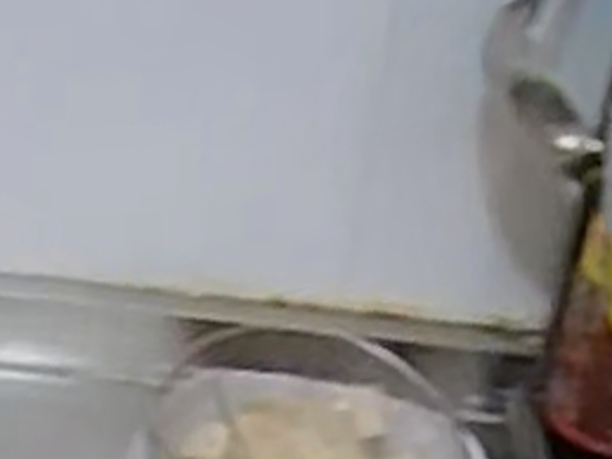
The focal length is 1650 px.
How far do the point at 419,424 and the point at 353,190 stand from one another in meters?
0.490

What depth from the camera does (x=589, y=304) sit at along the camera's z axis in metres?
0.893

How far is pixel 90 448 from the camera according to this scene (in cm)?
91.3

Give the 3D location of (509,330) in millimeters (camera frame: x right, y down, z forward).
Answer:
(123, 61, 1007)

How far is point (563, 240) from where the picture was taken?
3.008ft

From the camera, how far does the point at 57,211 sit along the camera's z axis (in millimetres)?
1332

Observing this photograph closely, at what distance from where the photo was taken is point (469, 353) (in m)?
1.001

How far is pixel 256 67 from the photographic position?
1.244 m

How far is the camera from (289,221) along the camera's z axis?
1404 millimetres

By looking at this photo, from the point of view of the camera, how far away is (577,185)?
33.94 inches

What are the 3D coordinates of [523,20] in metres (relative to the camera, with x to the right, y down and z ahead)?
(0.108, -0.104, 0.833)

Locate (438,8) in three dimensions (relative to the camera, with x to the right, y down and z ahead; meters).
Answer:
(0.096, -0.162, 1.221)

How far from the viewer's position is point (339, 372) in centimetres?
92.9
